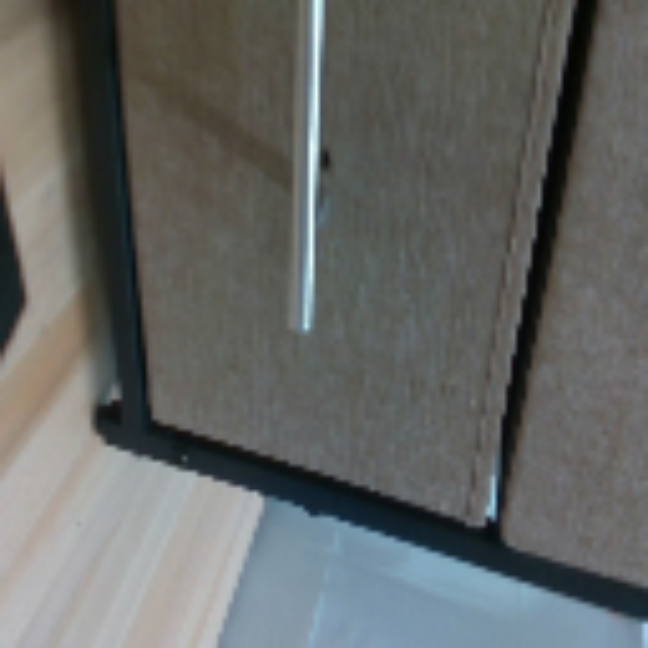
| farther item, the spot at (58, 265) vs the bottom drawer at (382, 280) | The spot at (58, 265). |
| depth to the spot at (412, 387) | 328 millimeters. |
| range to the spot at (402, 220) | 294 millimeters. |
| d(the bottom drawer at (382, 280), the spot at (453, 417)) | 69 millimeters. |
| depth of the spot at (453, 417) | 329 millimeters. |
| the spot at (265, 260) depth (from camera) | 323 millimeters. |
